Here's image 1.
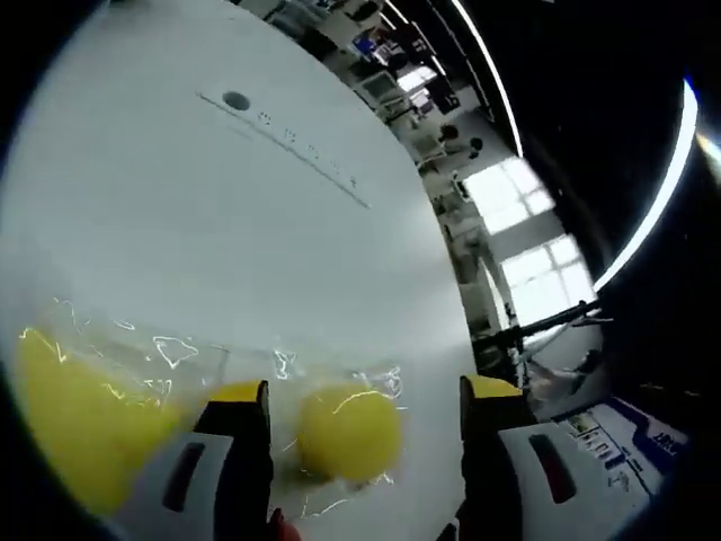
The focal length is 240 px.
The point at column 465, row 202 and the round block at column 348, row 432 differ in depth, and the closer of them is the round block at column 348, row 432.
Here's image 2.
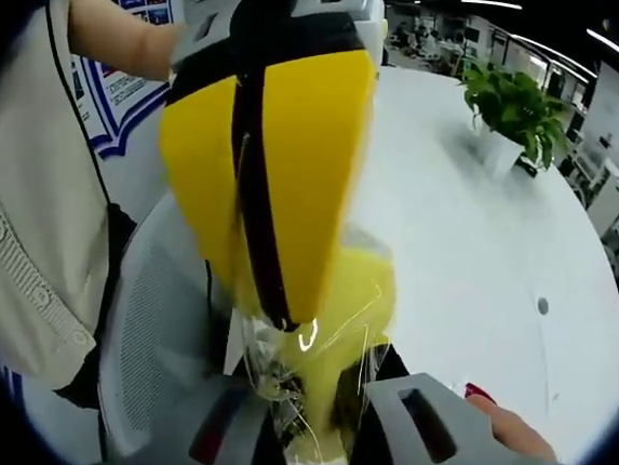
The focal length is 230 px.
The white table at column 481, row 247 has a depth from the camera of 36.3 cm.
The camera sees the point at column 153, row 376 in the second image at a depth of 19.7 cm.
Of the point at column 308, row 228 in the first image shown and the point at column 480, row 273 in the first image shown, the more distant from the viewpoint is the point at column 480, row 273 in the first image shown.
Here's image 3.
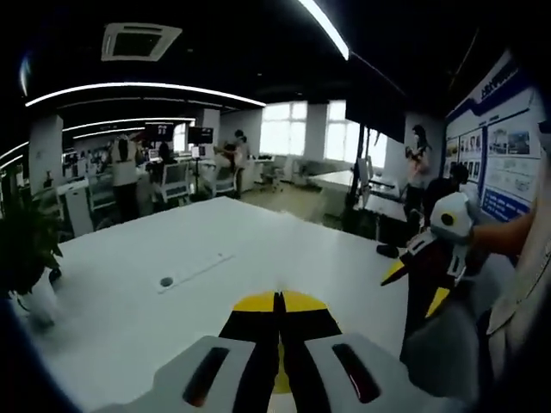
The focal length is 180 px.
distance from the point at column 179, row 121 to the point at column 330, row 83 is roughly 527.7 cm
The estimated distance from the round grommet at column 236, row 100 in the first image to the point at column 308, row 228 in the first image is 18.9 cm.
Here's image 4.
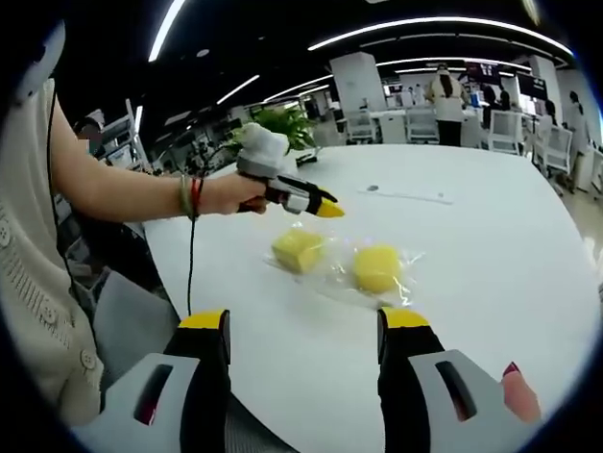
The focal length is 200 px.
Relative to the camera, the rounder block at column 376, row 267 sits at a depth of 28.1 cm.
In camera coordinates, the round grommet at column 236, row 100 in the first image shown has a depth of 20.0 cm.
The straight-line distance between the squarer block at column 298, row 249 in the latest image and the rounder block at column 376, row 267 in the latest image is 14.8 cm.
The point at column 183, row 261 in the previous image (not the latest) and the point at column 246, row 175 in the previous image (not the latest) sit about 377.0 cm from each other.
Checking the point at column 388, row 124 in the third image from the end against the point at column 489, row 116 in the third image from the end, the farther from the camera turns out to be the point at column 388, row 124 in the third image from the end.
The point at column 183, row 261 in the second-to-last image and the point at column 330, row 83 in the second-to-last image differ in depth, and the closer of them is the point at column 183, row 261 in the second-to-last image.
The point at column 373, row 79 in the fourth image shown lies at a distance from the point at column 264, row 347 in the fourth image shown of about 549.8 cm.
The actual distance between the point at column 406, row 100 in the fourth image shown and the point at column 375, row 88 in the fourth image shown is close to 103.2 cm.
